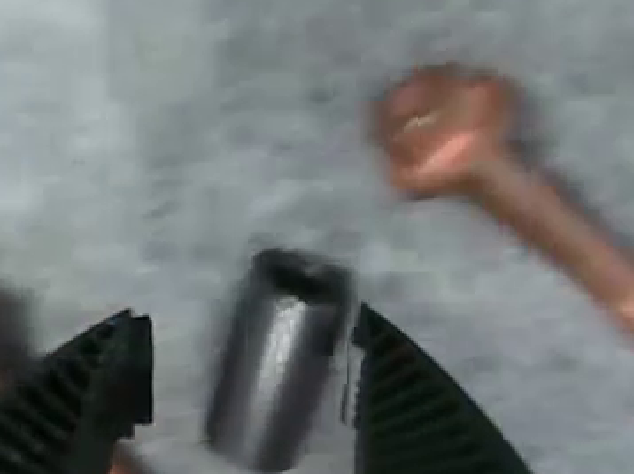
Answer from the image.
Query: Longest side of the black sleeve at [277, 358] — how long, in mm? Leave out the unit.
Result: 36
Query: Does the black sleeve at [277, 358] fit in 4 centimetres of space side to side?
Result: Yes.
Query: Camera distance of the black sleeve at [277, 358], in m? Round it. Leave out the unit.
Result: 0.12
